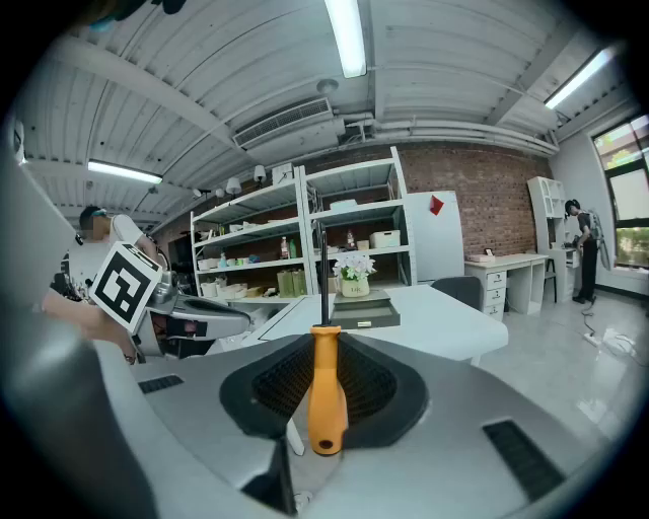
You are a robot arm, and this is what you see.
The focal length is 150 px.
| pixel of the grey box | (364, 312) |
| measured depth of the screwdriver at (328, 390) | 0.10 meters |
